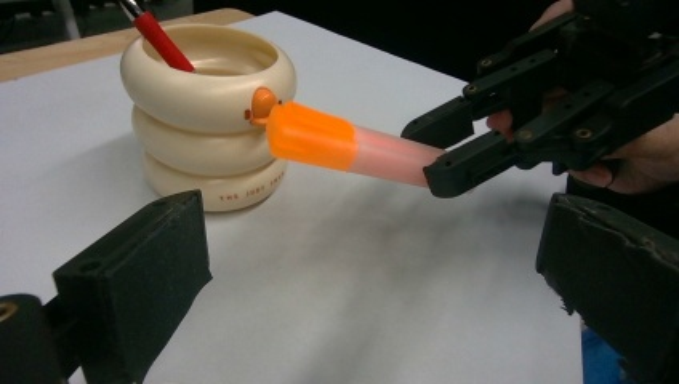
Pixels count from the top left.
Q1. Estimate the true distance between the point at 421,48 and the red pen at 156,37. [cm] Answer in JSON.
A1. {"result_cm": 93.6}

Q2. What depth does the camera see the white table at 321,271 at? [cm] Answer in JSON.
A2. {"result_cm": 22.6}

Q3. distance from camera to the point at 482,266? [cm] Answer in JSON.
A3. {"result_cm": 25.8}

Q4. Give the depth of the red pen at 156,37 relative to the camera. [cm] Answer in JSON.
A4. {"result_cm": 20.2}

Q5. Could you estimate how far the point at 508,282 is from the camera? [cm] Answer in JSON.
A5. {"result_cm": 25.1}

